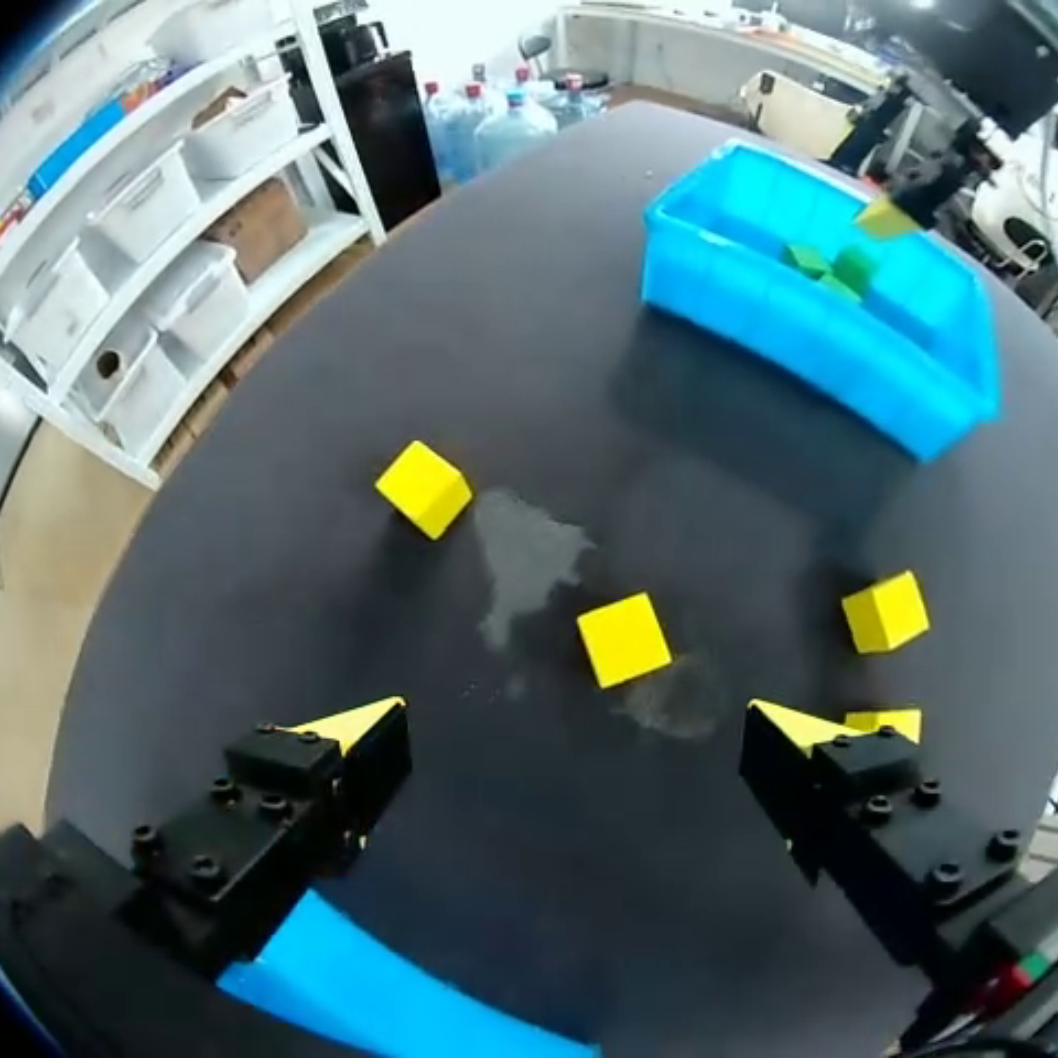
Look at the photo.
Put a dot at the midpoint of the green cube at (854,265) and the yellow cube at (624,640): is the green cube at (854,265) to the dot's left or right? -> right
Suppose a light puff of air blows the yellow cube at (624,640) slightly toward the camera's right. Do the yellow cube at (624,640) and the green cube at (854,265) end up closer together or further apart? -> closer together
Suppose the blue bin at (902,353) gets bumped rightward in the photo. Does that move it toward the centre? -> no
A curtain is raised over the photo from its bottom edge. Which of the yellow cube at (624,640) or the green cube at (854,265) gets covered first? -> the yellow cube
